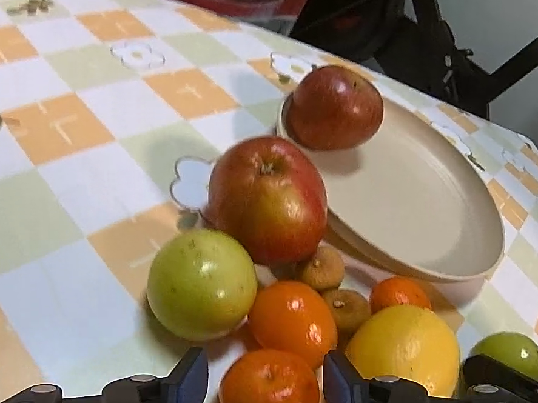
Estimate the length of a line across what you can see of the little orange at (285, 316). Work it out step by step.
True size: about 4.0 cm
Endpoints: (253, 303), (337, 338)
Size in the image = sqrt((337 - 253)^2 + (338 - 303)^2) = 91 px
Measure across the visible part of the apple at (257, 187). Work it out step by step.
True size: about 6.3 cm
Endpoints: (220, 156), (320, 241)
Size in the image = sqrt((320 - 220)^2 + (241 - 156)^2) = 131 px
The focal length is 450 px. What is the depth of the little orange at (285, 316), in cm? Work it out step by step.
Distance from the camera = focal length * true size / size in the image = 450 * 4.0 / 91 = 19.8 cm
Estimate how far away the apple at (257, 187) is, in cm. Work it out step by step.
Distance from the camera = focal length * true size / size in the image = 450 * 6.3 / 131 = 21.6 cm
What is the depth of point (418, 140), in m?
0.379
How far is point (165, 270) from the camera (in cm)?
18.0
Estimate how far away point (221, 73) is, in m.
0.349
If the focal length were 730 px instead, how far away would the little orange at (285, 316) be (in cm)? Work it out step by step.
Distance from the camera = focal length * true size / size in the image = 730 * 4.0 / 91 = 32.1 cm
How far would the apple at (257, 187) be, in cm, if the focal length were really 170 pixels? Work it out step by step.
Distance from the camera = focal length * true size / size in the image = 170 * 6.3 / 131 = 8.2 cm
